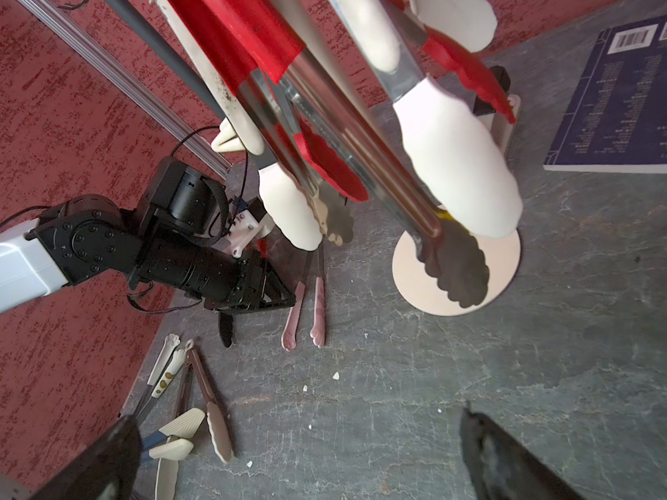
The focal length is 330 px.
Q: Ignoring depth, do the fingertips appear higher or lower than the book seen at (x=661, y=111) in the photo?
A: lower
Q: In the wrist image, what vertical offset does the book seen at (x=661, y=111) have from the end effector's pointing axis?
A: up 57 millimeters
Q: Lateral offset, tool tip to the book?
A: right 339 millimeters
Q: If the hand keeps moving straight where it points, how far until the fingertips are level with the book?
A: 270 millimeters
